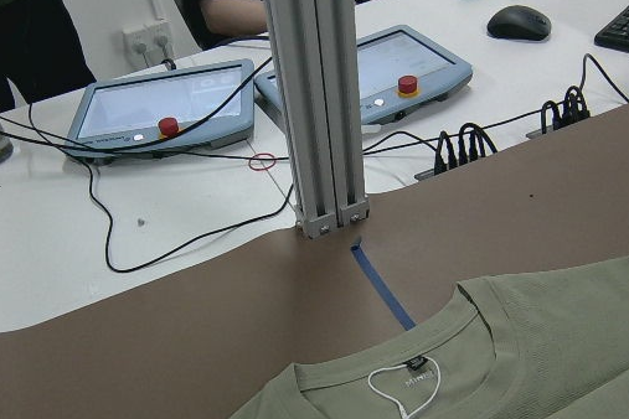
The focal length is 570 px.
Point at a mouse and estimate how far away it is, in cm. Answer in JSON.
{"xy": [517, 21], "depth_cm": 98.9}
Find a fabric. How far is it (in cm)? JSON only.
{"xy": [571, 399], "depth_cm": 41.1}
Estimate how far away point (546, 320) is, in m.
0.46
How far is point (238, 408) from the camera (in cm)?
44.2
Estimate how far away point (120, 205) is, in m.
0.81
